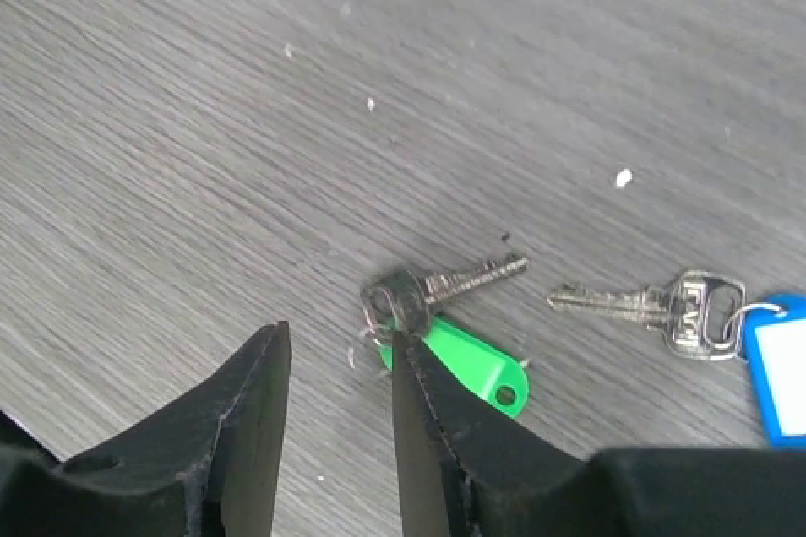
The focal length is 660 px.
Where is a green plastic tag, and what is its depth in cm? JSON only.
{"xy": [490, 372], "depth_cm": 19.7}
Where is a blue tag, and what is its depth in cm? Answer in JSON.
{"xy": [803, 380], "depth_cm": 17.3}
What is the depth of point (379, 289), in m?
0.212
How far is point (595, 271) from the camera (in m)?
0.194
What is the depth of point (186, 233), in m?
0.231
